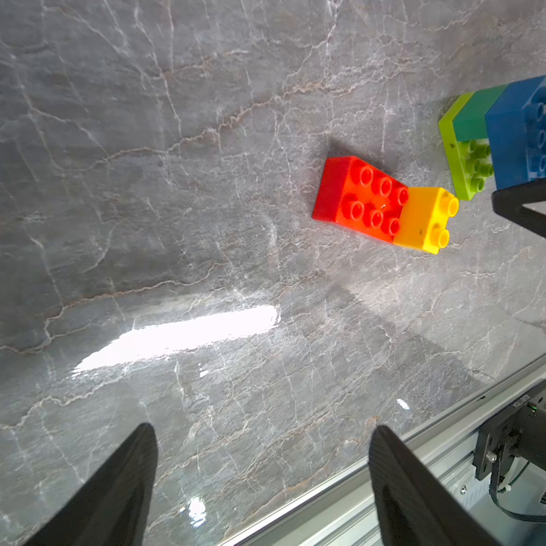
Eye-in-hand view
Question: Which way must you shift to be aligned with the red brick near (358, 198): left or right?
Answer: right

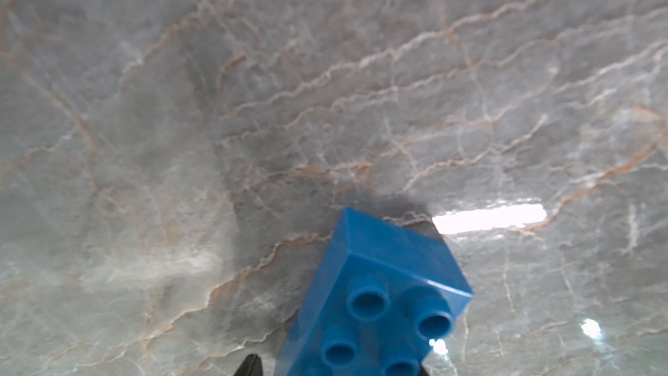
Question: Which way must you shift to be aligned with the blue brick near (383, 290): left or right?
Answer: right

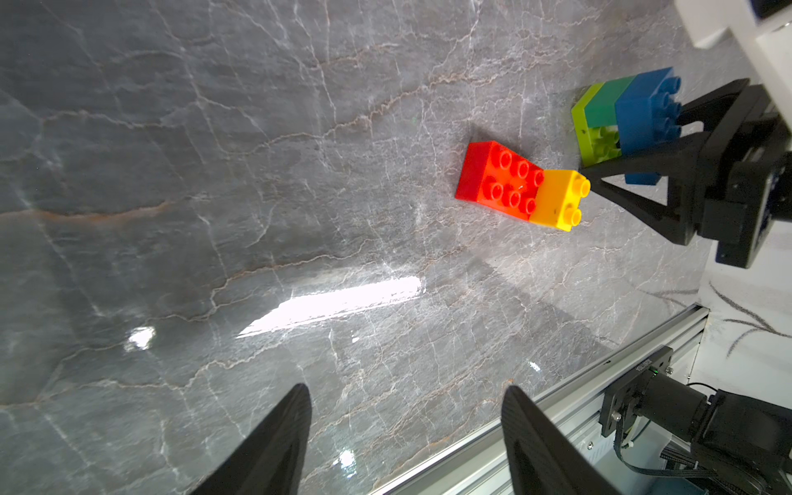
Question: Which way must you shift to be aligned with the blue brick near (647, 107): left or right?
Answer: right

